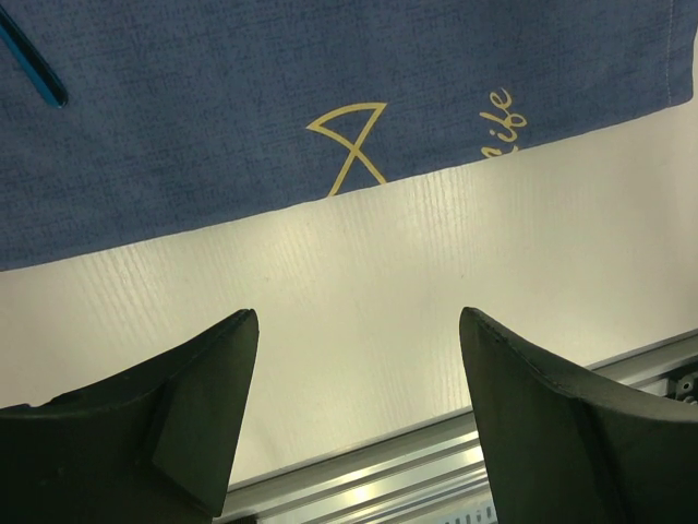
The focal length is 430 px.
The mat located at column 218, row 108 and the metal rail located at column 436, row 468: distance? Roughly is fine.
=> 0.35 m
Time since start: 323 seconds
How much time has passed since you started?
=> 323 seconds have passed since the start.
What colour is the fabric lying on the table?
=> Dark blue
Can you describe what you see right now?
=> A piece of fabric with printed markings lies on a pale tabletop edged by a metal rail, with part of a slim glossy object on the fabric and two dark gripper fingers in front.
